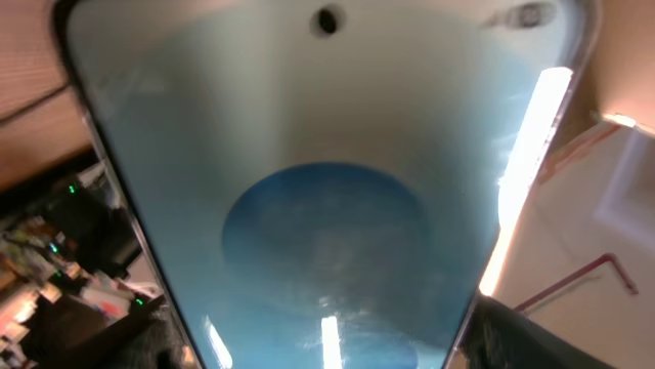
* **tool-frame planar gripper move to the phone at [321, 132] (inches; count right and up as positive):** [0, 2]
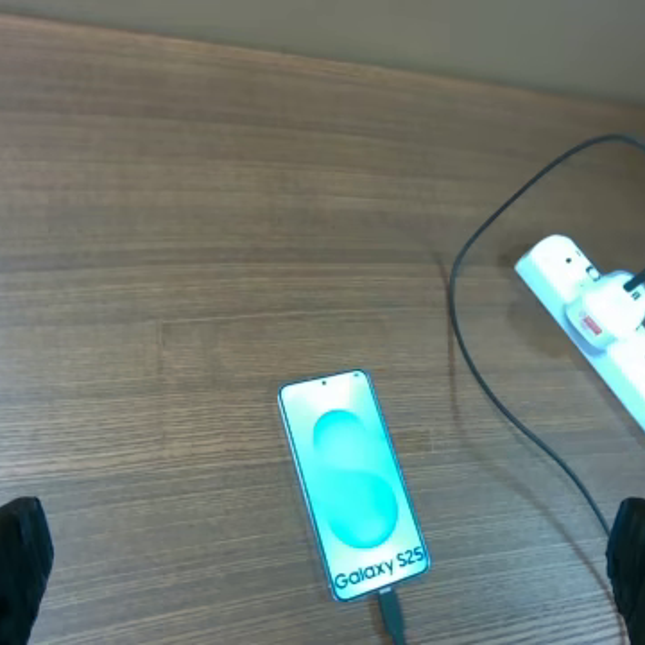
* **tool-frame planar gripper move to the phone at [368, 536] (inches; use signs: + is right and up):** [1, -9]
